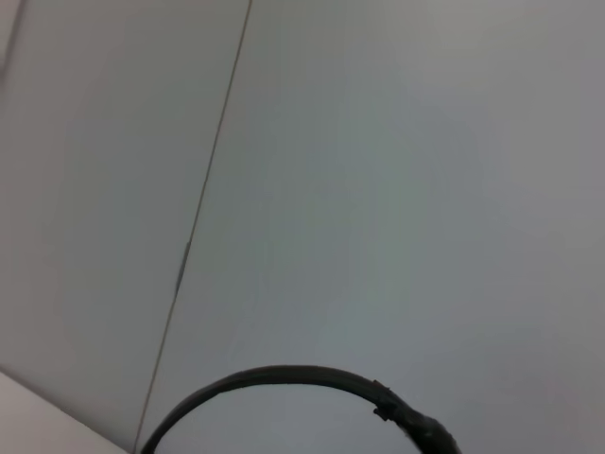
- closer to viewer the surface at (122, 179) vs the surface at (447, 105): surface at (447, 105)
- the surface at (482, 82) depth (from camera) (m): 0.421
- nearer the camera, the surface at (196, 287) or the surface at (515, 14): surface at (515, 14)
- depth of the surface at (254, 57) (m): 0.534
- depth to the surface at (585, 282) (m): 0.368
